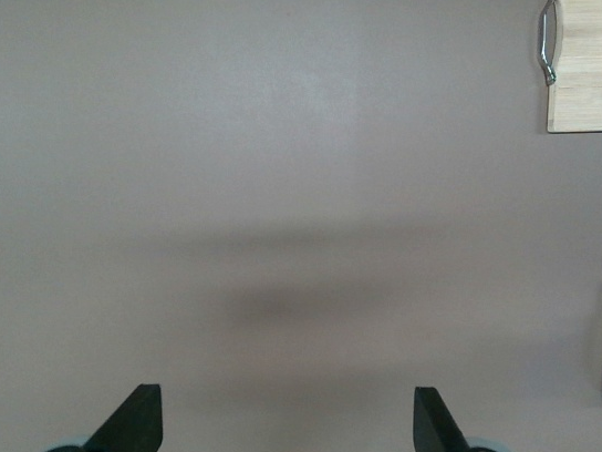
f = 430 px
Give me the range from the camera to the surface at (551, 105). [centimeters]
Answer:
54.3 centimetres.
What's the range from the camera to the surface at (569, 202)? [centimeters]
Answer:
56.7 centimetres.
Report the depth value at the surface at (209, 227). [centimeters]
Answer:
57.3 centimetres.
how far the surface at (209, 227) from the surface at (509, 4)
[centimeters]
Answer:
47.3 centimetres.
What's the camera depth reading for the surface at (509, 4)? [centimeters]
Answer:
52.6 centimetres.
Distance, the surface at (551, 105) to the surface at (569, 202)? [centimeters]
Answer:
13.2 centimetres.
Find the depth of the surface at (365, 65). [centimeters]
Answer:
53.8 centimetres.
